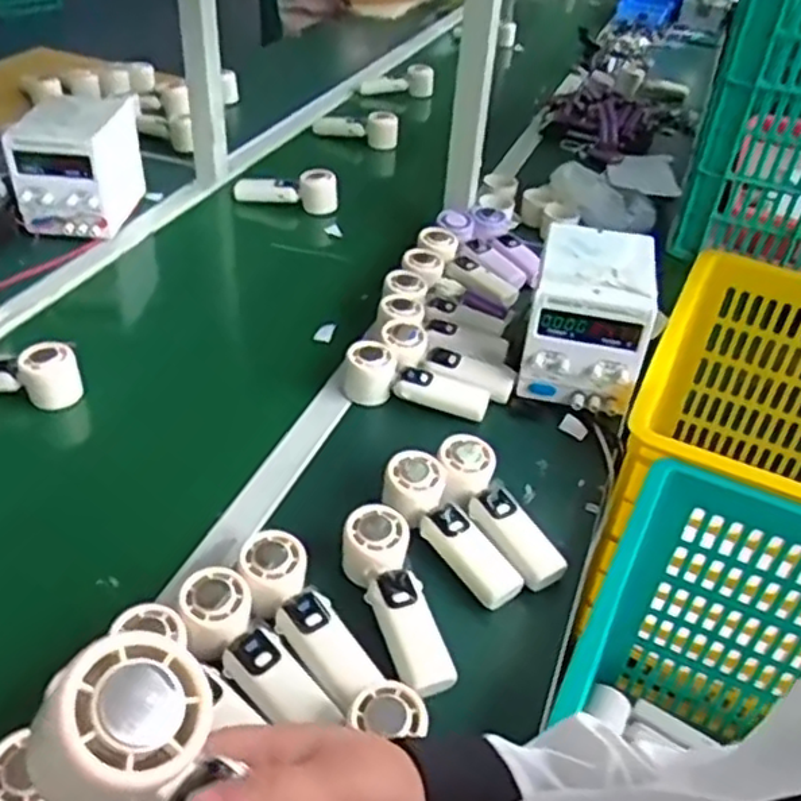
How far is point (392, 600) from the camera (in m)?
0.653
